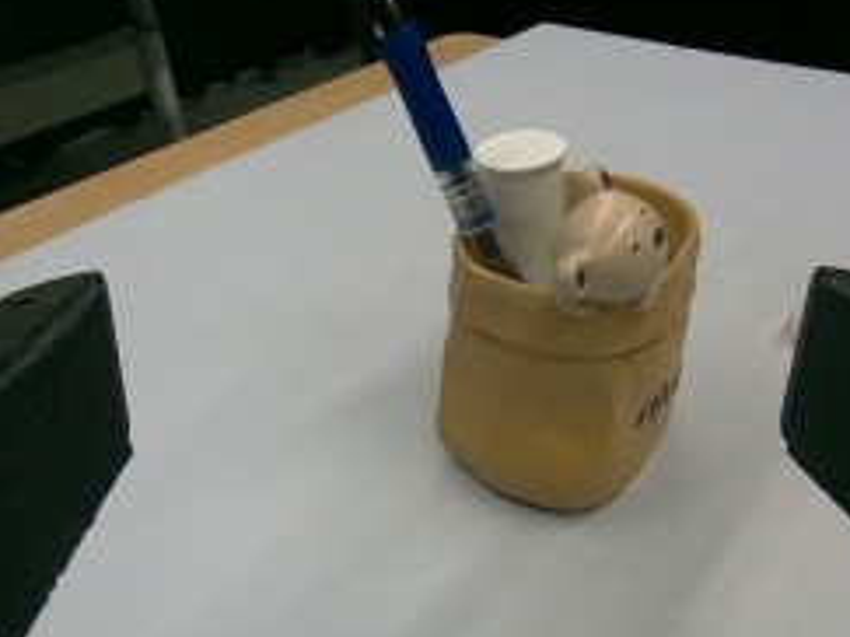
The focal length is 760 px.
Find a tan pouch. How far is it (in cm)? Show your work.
Location: (557, 383)
Edges: (448, 328), (681, 352)
Apparent span = sqrt((681 - 448)**2 + (352 - 328)**2) = 234 px
Actual span ~ 6.9 cm
Depth = focal length * actual span / apparent span = 760 * 6.9 / 234 = 22.4 cm
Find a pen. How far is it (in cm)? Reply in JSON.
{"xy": [400, 36], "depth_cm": 19.1}
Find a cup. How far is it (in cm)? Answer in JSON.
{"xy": [522, 155], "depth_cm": 21.7}
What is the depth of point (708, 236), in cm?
36.4
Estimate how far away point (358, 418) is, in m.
0.28
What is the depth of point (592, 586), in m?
0.21
